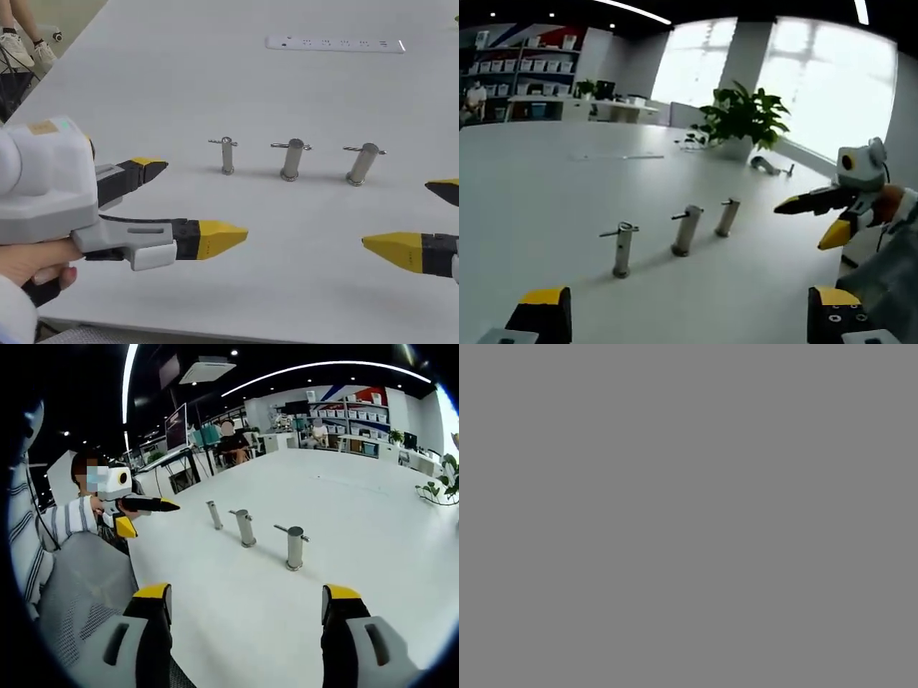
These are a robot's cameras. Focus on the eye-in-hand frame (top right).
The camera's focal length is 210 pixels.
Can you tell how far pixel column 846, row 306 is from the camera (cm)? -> It's roughly 6.7 centimeters from the lens.
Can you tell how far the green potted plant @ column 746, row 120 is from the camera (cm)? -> It's roughly 90.4 centimeters from the lens.
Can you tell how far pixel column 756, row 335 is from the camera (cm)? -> It's roughly 15.6 centimeters from the lens.
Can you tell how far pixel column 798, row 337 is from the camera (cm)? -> It's roughly 15.5 centimeters from the lens.
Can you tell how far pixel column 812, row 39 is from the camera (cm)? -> It's roughly 201.8 centimeters from the lens.
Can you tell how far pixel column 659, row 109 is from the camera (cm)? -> It's roughly 417.1 centimeters from the lens.
